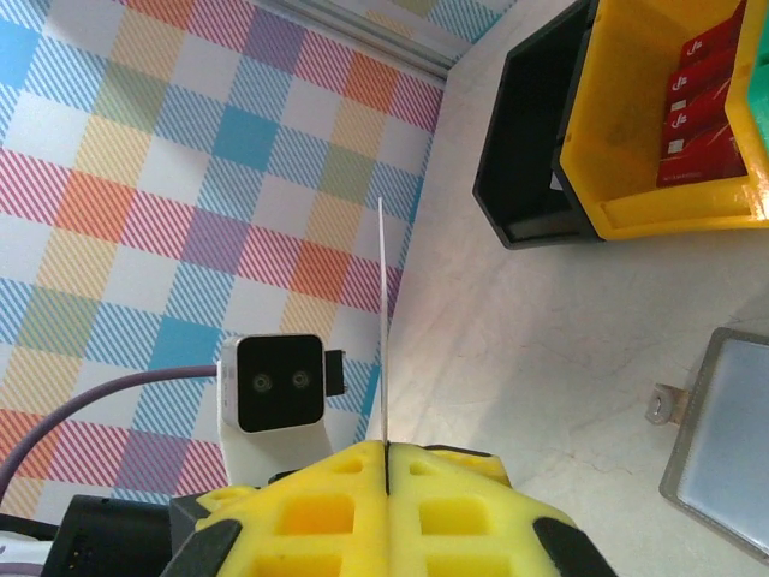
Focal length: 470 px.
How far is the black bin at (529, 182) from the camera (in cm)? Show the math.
Physical span ≈ 18.3 cm
Edge pixels: (532, 245), (533, 34)
Apparent span = √((533 − 532)² + (245 − 34)²) = 211 px
Depth = focal length × physical span / apparent span = 470 × 18.3 / 211 = 40.8 cm
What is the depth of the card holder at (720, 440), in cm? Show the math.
Physical span ≈ 10.6 cm
Edge pixels: (714, 332), (714, 529)
Apparent span = 529 − 332 = 197 px
Depth = focal length × physical span / apparent span = 470 × 10.6 / 197 = 25.3 cm
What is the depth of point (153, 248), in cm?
71.2
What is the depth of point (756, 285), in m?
0.260
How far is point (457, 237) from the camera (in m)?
0.623
